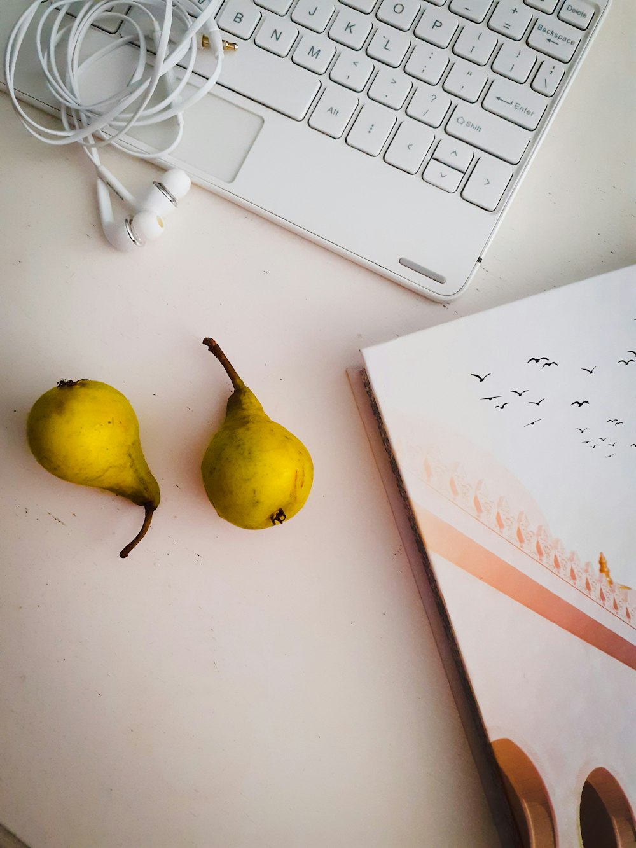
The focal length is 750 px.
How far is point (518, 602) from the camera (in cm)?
28.3
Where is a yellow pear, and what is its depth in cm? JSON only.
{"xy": [254, 462], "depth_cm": 26.6}
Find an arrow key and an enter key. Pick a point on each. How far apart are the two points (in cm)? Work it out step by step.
Arrow key: pixel (487, 183), depth ≈ 30.6 cm
Enter key: pixel (515, 104), depth ≈ 31.0 cm
Difference in the image plane ≈ 3.6 cm
Depth difference = 31.0 - 30.6 = 0.4 cm
Distance = √(difference in the image plane² + depth difference²) = √(3.6² + 0.4²) = 3.6 cm
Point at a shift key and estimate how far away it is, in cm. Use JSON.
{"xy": [488, 132], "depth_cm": 30.8}
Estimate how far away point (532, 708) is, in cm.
27.6
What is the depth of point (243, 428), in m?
0.273
